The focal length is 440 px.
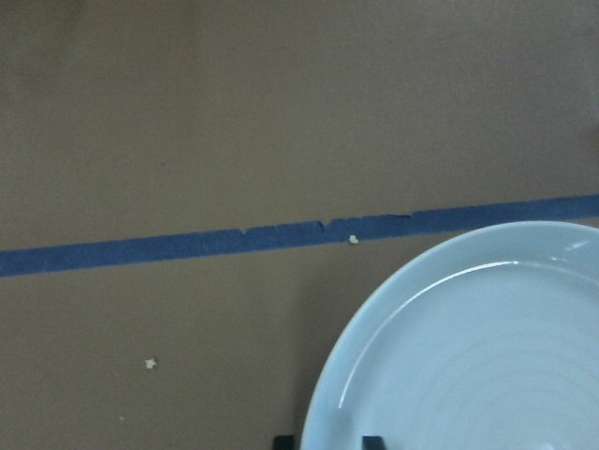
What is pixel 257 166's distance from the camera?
0.178 metres

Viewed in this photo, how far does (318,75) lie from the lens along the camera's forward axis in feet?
0.613

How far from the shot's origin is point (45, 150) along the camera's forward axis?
172 mm

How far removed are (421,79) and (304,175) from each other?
6.8cm

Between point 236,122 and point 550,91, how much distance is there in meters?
0.141

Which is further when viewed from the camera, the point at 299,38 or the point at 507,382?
the point at 299,38

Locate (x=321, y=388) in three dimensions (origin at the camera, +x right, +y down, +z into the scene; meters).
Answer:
(0.008, 0.058, 0.157)

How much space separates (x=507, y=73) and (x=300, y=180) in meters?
0.106

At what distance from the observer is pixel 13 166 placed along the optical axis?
0.170m

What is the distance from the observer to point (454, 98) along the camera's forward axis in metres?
0.190

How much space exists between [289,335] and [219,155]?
7.7 centimetres

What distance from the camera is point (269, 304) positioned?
0.551 feet

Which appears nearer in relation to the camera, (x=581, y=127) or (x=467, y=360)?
(x=467, y=360)

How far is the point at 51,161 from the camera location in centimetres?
17.1

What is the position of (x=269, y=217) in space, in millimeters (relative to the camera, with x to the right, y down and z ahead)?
(-12, -4, 174)

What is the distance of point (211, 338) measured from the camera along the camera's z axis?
16.4 cm

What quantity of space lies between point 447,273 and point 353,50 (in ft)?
0.339

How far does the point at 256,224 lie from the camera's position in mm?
173

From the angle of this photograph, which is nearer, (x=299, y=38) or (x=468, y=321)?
(x=468, y=321)

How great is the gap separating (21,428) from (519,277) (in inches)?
7.50

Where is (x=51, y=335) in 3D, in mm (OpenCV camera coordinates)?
(-92, 39, 160)
